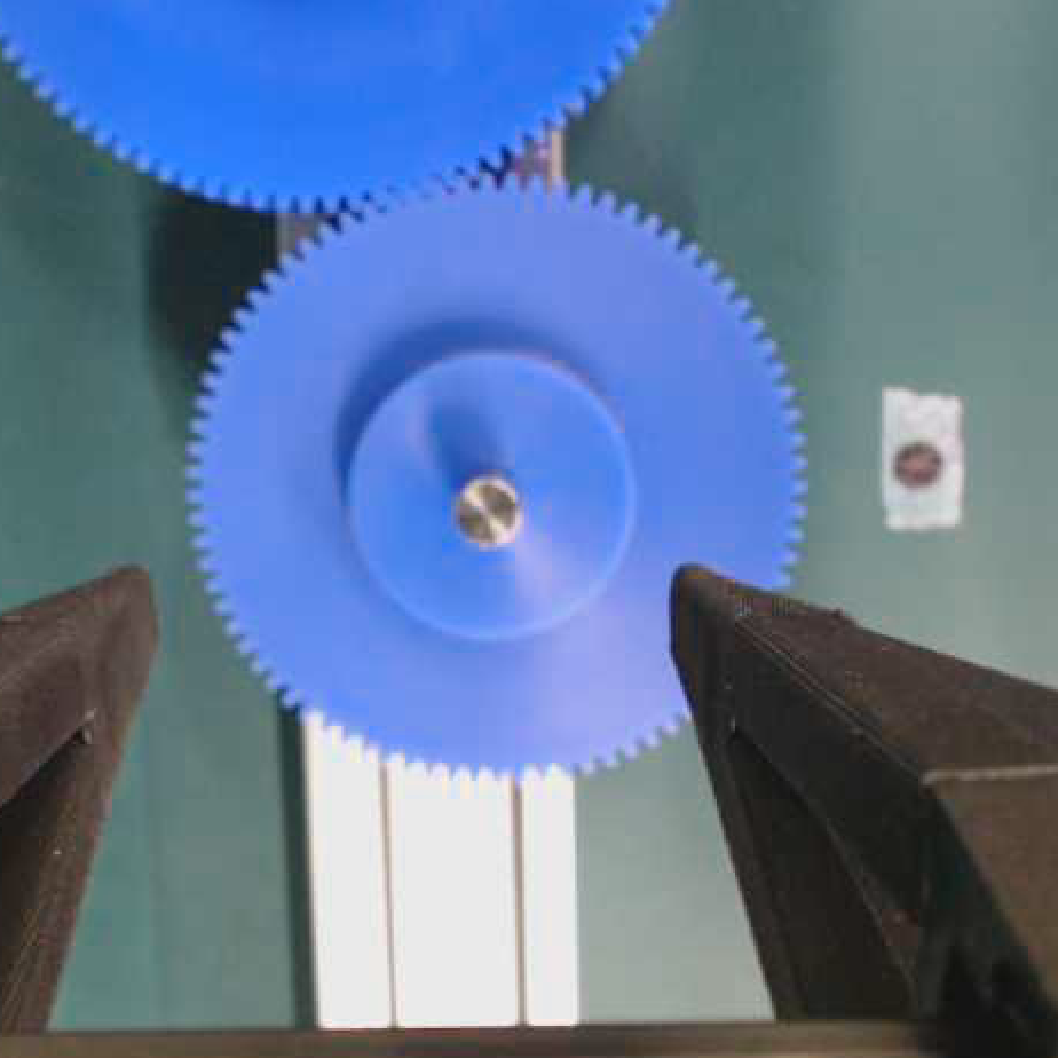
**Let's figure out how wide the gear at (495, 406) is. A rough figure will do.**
120 millimetres

